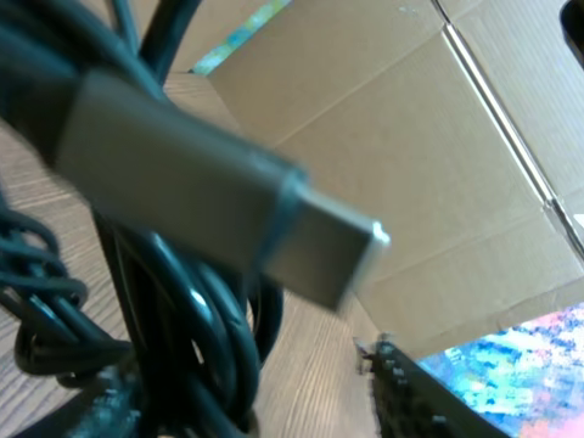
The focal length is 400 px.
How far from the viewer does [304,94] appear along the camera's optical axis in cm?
81.9

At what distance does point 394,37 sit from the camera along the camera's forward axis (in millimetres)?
743

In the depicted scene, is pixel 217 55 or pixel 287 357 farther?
pixel 217 55

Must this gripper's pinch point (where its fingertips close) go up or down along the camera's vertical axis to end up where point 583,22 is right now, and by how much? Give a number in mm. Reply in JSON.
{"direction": "up", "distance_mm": 90}

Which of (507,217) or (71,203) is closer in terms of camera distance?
(71,203)

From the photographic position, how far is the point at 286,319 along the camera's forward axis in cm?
63.8

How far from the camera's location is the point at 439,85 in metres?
0.75

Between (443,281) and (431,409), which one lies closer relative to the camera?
(431,409)

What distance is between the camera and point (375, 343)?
2.900 feet

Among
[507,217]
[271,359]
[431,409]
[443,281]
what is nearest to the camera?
[431,409]

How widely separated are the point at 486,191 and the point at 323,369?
464mm

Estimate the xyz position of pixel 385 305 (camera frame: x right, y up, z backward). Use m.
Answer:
(0.213, -0.200, -0.918)

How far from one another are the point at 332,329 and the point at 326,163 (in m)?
0.34

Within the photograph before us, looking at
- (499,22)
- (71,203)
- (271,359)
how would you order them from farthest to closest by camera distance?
1. (499,22)
2. (271,359)
3. (71,203)

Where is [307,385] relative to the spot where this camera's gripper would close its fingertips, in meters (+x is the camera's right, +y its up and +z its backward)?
(0.027, -0.216, -0.499)

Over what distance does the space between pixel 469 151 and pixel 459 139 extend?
1.19 inches

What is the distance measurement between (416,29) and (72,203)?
653mm

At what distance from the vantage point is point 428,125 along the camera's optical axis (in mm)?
775

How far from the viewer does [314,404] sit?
58.4 cm

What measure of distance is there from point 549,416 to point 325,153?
2.566 ft

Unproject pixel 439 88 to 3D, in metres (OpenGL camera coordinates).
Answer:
(0.277, 0.245, -0.751)

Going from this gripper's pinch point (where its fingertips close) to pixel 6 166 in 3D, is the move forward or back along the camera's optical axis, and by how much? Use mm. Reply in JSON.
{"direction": "forward", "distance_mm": 270}

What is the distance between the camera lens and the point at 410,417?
7.1 centimetres

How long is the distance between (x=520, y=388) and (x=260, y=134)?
0.82m

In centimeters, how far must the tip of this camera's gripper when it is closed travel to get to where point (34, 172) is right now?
39.6

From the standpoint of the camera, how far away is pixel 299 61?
80.1 cm

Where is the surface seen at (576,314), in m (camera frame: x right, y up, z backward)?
(0.584, -0.197, -0.830)
